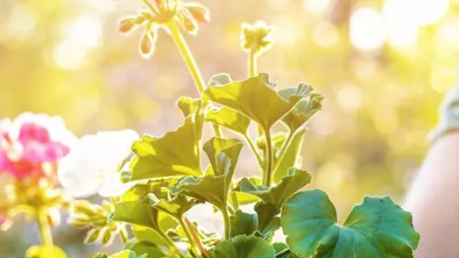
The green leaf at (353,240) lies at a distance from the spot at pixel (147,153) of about 12.7 centimetres.
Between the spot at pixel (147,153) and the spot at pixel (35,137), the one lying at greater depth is the spot at pixel (35,137).
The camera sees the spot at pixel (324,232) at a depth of 90.7 centimetres.
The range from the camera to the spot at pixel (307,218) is 90.9 centimetres.
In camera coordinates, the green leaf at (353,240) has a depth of 91.7 centimetres.
